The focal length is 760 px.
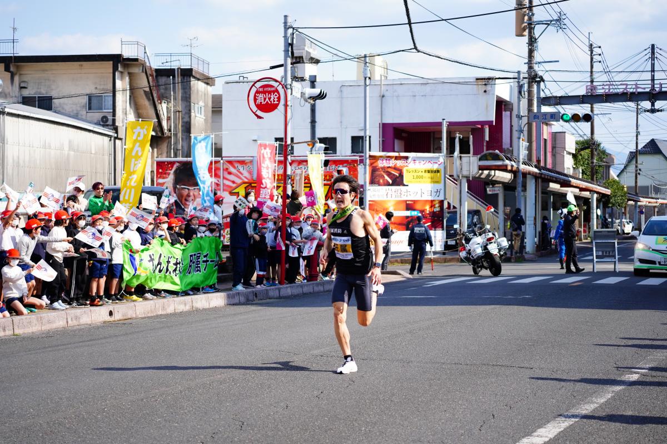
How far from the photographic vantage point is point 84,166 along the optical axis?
34.8m

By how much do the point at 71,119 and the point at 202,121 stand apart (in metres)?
13.5

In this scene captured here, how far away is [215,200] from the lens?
2042cm

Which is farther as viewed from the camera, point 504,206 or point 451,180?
point 504,206

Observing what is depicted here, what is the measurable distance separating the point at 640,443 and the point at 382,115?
39737mm

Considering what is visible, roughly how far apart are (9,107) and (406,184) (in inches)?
635

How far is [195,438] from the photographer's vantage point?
538cm

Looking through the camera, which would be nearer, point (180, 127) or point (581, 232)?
point (180, 127)

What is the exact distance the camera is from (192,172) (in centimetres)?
2962

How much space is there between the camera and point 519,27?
1282 inches

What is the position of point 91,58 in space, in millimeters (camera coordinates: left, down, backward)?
(12243, -8298, -38281)

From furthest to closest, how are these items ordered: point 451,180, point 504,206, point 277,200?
point 504,206 > point 451,180 > point 277,200

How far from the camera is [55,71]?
129 feet

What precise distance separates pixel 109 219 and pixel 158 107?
28059 millimetres

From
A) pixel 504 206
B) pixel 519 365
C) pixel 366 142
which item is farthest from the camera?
pixel 504 206

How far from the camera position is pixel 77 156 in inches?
1347

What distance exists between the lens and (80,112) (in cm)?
3969

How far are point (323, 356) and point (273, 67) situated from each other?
64.7 ft

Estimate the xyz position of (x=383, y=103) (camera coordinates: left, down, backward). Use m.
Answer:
(-2.95, -6.97, -44.34)

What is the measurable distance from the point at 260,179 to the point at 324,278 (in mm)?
3381

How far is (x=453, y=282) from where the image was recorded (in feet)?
65.9

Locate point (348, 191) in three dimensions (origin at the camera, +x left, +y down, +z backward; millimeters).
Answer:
(-161, -319, -7941)
